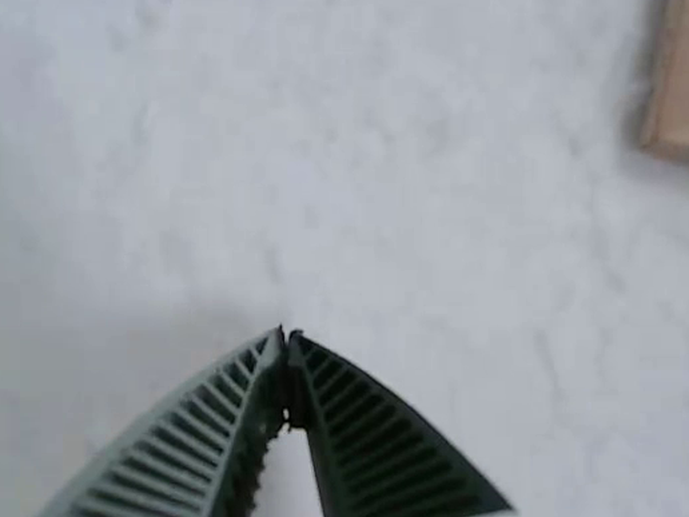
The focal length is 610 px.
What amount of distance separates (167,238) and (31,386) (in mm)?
54

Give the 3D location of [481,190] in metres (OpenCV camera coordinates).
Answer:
(0.035, -0.018, 0.159)

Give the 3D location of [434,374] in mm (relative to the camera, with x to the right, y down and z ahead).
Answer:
(23, 30, 159)

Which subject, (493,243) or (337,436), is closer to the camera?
(337,436)

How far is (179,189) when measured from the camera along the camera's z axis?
158mm

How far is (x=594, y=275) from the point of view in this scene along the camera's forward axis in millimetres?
159

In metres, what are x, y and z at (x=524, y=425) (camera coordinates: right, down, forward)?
(0.046, 0.042, 0.161)

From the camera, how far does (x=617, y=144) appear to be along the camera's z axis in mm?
157

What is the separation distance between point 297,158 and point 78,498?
99mm

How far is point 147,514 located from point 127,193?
9.8 centimetres

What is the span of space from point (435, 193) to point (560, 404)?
6.2 centimetres

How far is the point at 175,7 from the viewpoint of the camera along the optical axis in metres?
0.16

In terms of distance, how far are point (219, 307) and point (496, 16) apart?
10.4 cm

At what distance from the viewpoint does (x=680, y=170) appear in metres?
0.16

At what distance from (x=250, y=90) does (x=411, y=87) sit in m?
0.04

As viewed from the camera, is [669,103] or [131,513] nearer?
[131,513]

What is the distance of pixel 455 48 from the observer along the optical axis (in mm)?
158

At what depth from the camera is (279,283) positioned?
15.9 cm

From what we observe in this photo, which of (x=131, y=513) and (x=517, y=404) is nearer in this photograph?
(x=131, y=513)

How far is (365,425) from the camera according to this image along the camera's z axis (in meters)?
0.10

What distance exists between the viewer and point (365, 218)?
159 millimetres
